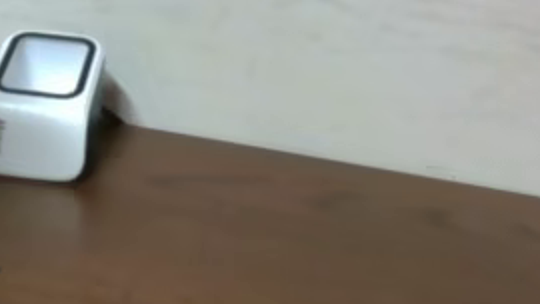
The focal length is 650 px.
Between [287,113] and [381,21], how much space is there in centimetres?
10.8

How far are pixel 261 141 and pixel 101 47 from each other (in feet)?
0.54

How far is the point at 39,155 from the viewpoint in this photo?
47.2cm

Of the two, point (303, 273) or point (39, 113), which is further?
point (39, 113)

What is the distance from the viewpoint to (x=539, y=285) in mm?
463

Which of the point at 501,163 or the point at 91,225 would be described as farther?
the point at 501,163

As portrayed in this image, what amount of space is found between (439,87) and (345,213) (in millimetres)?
136

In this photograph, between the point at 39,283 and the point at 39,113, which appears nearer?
the point at 39,283

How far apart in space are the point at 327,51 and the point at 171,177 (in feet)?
0.55

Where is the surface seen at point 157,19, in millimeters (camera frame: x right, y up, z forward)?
(-99, 114, 568)

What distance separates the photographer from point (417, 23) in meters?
0.55

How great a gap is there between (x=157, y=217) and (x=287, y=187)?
123mm

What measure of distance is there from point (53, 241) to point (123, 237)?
0.05 m

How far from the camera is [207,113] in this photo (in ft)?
1.95

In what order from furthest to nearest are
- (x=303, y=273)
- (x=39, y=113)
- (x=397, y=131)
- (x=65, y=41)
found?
(x=397, y=131) → (x=65, y=41) → (x=39, y=113) → (x=303, y=273)

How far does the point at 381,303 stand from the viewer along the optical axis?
0.41 meters

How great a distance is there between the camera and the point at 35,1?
1.885 feet

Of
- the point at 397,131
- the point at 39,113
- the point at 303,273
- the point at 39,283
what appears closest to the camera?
the point at 39,283

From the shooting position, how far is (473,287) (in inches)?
17.60

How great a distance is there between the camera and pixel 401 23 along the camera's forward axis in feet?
1.79

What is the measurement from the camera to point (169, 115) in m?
0.60

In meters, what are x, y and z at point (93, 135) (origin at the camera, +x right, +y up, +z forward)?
(-0.139, 0.013, 0.499)

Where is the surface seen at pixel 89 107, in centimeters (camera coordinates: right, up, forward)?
(-13.5, 3.3, 47.7)
